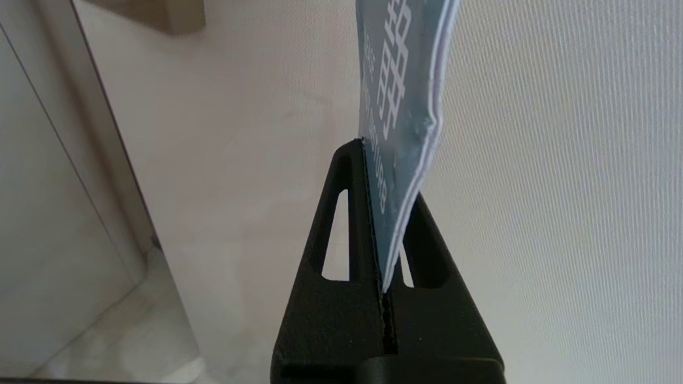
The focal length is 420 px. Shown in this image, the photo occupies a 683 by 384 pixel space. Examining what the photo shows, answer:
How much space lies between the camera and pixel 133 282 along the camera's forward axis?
100.4 cm

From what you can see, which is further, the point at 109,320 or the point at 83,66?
the point at 109,320

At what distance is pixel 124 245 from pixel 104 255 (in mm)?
49

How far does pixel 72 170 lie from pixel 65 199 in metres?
0.059

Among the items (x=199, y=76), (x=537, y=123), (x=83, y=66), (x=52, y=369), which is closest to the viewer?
(x=537, y=123)

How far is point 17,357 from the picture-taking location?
80.9 cm

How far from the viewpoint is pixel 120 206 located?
87.5 centimetres

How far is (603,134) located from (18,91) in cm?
73.3

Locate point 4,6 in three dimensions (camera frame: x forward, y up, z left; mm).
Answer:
(534, 249, 452)

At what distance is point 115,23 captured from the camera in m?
0.274

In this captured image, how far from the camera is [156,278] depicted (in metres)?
1.025

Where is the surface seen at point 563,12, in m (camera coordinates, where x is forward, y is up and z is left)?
(0.162, 0.069, -0.085)

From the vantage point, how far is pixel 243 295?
482 mm

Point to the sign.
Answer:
[398, 78]

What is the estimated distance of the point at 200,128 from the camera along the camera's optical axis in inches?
12.06

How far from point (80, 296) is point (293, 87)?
88.6cm

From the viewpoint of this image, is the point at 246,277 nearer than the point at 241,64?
No

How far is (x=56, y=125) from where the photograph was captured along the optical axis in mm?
672
